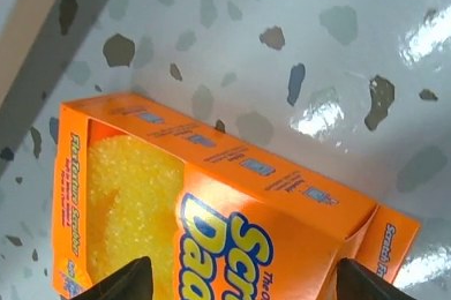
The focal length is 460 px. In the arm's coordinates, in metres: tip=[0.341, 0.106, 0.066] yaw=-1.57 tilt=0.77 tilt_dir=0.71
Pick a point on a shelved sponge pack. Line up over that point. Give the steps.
Shelved sponge pack: at (245, 232)
Where the gripper would land: (264, 256)
Error right in the picture ≈ -0.008 m
Error up in the picture ≈ 0.008 m
Picture right, in the arm's axes = (cos(yaw), sin(yaw)) = (cos(-1.57), sin(-1.57)) = (0.001, -1.000)
Picture up, in the arm's axes = (-sin(yaw), cos(yaw)) = (1.000, 0.001)
Move = error right × picture right + error up × picture up = -0.008 × (0.001, -1.000) + 0.008 × (1.000, 0.001) = (0.008, 0.008) m
Goal = tip + move = (0.341, 0.106) + (0.008, 0.008) = (0.349, 0.114) m
Length of the move = √(0.008² + 0.008²) = 0.011 m
Lined up before the move (within 0.02 m)? 0.011 < 0.02, so yes
